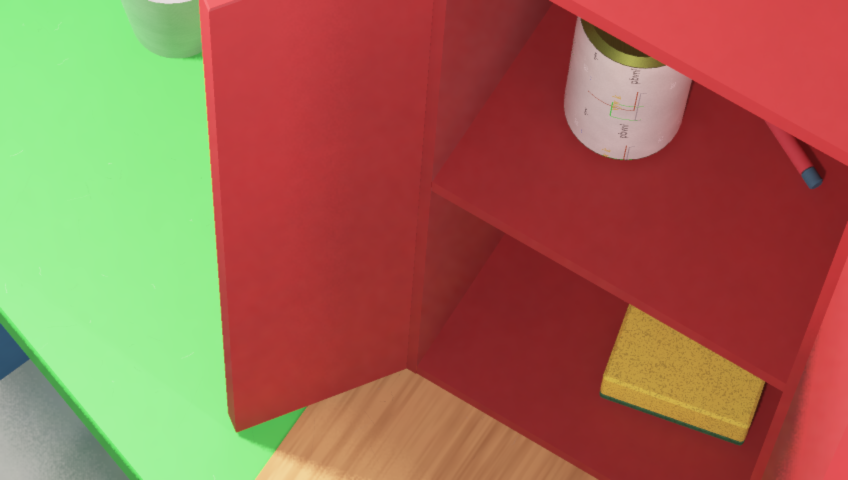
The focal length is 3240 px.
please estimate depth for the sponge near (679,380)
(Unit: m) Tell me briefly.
About 1.99 meters.
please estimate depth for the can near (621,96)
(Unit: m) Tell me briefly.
About 1.70 meters.
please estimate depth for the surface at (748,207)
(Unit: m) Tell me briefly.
About 1.77 meters.
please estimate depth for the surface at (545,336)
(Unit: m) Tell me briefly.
About 2.04 meters.
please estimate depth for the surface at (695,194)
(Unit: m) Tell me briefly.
About 1.77 meters.
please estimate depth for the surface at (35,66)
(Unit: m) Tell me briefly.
About 2.12 meters.
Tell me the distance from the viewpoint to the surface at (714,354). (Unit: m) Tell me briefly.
The camera is 2.00 meters from the surface at (714,354).
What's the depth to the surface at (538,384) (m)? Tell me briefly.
I'd say 2.03 meters.
